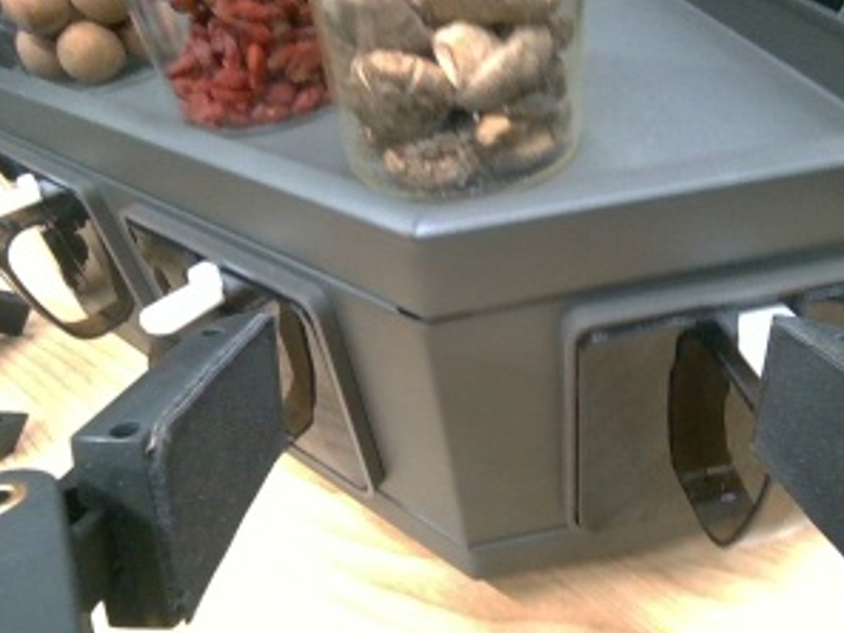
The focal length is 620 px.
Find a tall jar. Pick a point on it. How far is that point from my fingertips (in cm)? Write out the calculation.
Where the fingertips would meet: pixel (512, 338), depth ~ 11.2 cm
Tall jar: pixel (449, 35), depth ~ 13.1 cm
Ahead = object depth - fingertip depth = 13.1 - 11.2 = 1.9 cm
Right of the fingertips ~ -1.2 cm
Down from the fingertips ~ -6.3 cm
Total distance = sqrt(ahead**2 + right**2 + down**2) = sqrt(1.9**2 + (-1.2)**2 + (-6.3)**2) = 6.7 cm
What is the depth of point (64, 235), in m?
0.220
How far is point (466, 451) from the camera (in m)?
0.152
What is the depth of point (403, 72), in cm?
13.4
